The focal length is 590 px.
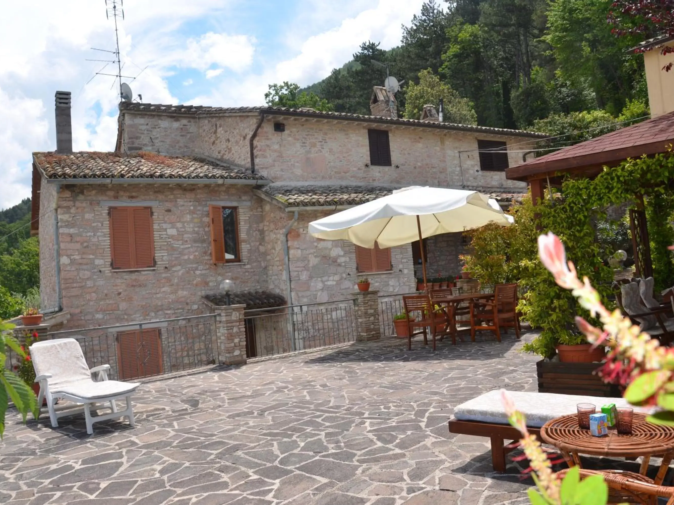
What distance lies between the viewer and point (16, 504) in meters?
4.43

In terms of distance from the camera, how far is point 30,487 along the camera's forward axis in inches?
189

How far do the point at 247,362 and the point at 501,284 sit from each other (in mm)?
5295

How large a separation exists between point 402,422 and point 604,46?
2866 cm

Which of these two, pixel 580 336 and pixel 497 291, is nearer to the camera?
pixel 580 336

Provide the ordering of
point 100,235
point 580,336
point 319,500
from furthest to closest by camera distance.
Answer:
point 100,235 → point 580,336 → point 319,500

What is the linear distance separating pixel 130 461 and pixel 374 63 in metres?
32.6

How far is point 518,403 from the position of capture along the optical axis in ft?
13.8

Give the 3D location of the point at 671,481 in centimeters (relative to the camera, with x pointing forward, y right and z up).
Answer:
(380, 212, -145)

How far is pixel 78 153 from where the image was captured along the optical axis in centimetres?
1565

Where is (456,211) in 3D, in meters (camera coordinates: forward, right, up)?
(10.50, 2.11, 0.73)

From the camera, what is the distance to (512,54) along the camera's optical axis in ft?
124

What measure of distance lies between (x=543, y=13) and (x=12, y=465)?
38142mm

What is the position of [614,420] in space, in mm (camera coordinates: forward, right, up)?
(3344, 1553, -940)

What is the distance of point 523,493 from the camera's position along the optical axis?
3.79 m

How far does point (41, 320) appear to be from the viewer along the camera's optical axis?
9546 millimetres

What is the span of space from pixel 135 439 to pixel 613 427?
464 cm

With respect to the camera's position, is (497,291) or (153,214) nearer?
(497,291)

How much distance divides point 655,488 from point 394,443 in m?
2.78

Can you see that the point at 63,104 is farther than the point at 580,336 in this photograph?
Yes

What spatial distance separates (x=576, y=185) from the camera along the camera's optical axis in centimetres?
575

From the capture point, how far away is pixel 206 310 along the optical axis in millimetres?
14626

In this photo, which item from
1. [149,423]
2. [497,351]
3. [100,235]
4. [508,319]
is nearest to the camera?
[149,423]
